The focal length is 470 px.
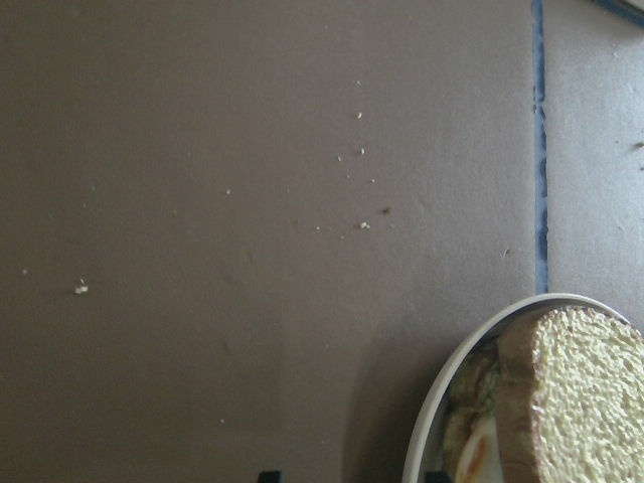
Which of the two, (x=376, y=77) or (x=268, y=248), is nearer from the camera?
(x=268, y=248)

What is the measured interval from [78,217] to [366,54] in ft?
0.529

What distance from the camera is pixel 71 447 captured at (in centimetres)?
16.8

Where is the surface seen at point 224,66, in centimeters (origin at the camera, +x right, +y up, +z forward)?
(-4.4, 8.0, 21.1)

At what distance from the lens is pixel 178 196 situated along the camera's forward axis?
0.195m

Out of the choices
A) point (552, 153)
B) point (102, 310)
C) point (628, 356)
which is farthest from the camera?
point (552, 153)

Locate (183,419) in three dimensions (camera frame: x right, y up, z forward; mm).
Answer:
(-55, -69, 185)

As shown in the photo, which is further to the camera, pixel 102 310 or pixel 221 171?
pixel 221 171

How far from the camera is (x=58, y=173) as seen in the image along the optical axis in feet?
0.582

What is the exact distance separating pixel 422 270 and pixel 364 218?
0.136ft

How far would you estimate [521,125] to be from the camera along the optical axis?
28.8 centimetres

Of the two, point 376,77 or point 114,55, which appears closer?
point 114,55

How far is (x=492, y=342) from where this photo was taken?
0.707 feet

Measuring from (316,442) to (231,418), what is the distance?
0.040 meters

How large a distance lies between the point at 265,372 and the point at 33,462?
0.088 meters

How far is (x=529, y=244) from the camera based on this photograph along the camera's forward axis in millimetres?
277

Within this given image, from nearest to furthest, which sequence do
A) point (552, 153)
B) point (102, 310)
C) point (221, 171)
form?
point (102, 310) → point (221, 171) → point (552, 153)

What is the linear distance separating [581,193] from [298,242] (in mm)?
202

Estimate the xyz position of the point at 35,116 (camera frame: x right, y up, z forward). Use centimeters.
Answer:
(-10.9, 4.8, 17.7)

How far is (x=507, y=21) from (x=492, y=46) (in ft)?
0.083

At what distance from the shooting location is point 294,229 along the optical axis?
215 mm

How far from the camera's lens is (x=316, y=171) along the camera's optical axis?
0.734 feet

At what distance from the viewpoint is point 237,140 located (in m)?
0.209
